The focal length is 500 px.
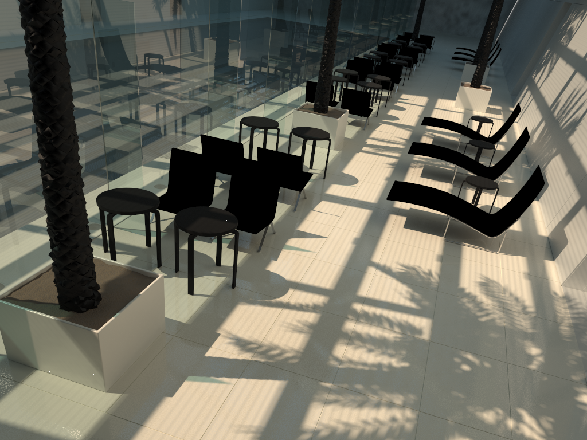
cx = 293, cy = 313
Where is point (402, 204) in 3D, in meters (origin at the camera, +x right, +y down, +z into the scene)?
(1.88, -1.87, 8.63)

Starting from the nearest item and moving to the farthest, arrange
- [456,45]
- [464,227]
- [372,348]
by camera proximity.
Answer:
[372,348]
[464,227]
[456,45]

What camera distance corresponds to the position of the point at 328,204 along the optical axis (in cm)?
823

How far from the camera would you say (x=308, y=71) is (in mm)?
12950

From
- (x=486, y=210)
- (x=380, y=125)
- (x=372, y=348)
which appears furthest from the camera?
(x=380, y=125)

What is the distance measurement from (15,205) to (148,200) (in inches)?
52.7

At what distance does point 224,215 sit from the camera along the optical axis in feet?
18.4

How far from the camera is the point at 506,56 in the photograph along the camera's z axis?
2750 centimetres

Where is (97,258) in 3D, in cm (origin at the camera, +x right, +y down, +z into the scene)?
(-189, -52, 480)

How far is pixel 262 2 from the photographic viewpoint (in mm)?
9350

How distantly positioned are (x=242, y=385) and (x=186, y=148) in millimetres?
4986

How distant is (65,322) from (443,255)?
5214 millimetres

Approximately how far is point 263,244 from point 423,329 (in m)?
2.48

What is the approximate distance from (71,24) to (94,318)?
125 inches

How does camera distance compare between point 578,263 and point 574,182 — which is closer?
point 578,263

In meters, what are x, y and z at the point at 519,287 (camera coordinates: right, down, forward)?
(3.01, -0.34, 6.68)

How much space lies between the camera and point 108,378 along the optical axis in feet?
13.9

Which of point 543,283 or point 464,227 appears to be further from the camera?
point 464,227

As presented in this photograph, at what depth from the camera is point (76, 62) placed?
5.25m

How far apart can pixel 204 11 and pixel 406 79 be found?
14273 millimetres

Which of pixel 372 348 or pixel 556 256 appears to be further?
pixel 556 256

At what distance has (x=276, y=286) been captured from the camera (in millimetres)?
5976

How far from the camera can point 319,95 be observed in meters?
10.6
